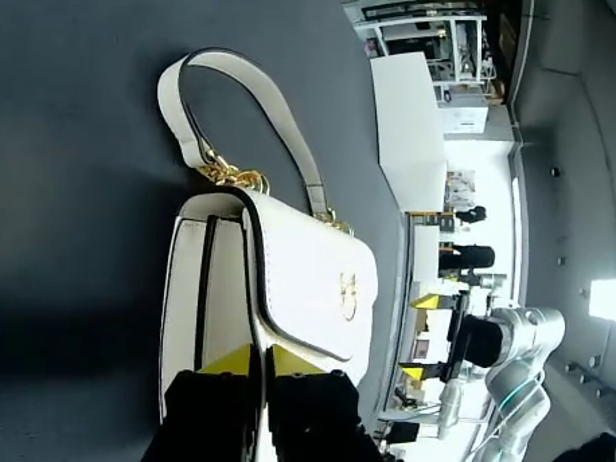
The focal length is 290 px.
- Point (400, 147) is how far from the camera?
A: 0.575 m
B: 1.107 m
C: 2.131 m
- A
- Guess how far point (96, 274) is from the lens.
A: 0.426 m
B: 0.914 m
C: 0.199 m
D: 0.093 m
- D
- How far from the camera would you say point (326, 379) is?
A: 0.140 m
B: 0.084 m
C: 0.235 m
D: 0.394 m
- B
- Could you estimate how far point (422, 126) is from the camera?
A: 0.561 m
B: 0.272 m
- A
- Compute the depth of point (299, 384) in camera coordinates.
A: 0.080 m
B: 0.310 m
C: 0.609 m
D: 0.158 m
- A
- Give me the depth of point (311, 356).
A: 0.134 m
B: 0.274 m
- A
